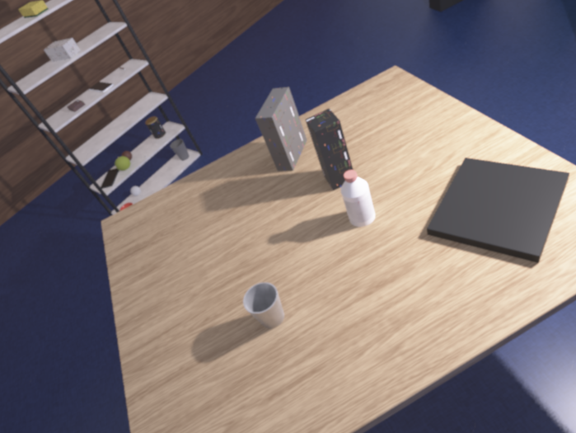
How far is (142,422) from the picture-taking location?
93.7 cm

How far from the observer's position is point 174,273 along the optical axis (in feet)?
3.988

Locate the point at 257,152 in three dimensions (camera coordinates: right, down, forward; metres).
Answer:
(-0.102, -0.216, 1.492)

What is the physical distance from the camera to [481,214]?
100.6 centimetres

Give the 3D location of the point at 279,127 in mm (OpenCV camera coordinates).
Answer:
(-23, -255, 1271)

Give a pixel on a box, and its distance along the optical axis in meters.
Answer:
(282,129), 1.286 meters

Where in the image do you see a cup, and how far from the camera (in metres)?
(263,301), 1.016 metres

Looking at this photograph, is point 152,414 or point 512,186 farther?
point 512,186

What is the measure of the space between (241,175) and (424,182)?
1.898 ft

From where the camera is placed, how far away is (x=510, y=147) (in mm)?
1153

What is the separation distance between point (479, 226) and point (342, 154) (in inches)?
15.25

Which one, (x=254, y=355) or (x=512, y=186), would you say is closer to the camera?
(x=254, y=355)

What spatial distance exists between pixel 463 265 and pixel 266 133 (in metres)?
0.646

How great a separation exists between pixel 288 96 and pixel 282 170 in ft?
0.724

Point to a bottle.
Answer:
[357,200]

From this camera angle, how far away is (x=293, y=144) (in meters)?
1.359

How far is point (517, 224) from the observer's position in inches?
37.72

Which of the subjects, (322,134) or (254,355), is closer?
(254,355)

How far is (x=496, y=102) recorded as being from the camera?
2.222 meters

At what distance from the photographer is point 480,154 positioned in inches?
45.96
